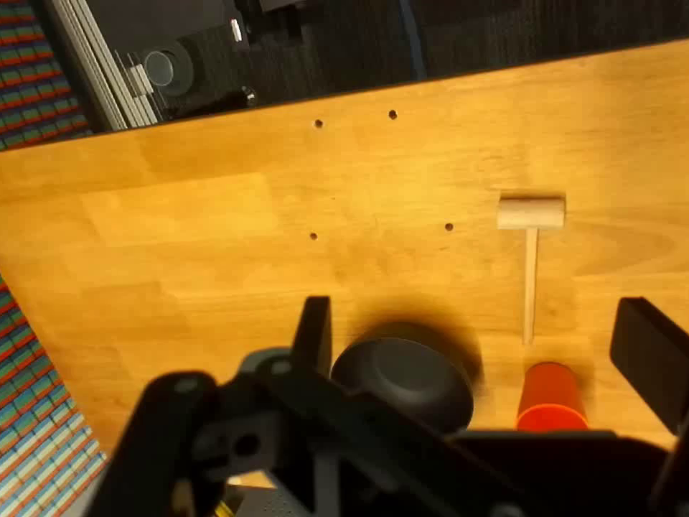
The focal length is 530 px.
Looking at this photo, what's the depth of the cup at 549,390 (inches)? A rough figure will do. approx. 22 in
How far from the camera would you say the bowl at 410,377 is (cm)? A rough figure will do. approx. 67 cm
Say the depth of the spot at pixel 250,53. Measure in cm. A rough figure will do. approx. 140 cm
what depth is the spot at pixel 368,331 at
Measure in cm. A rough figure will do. approx. 66 cm
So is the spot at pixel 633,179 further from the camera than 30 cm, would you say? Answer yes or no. yes
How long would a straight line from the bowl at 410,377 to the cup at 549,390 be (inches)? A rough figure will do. approx. 7 in
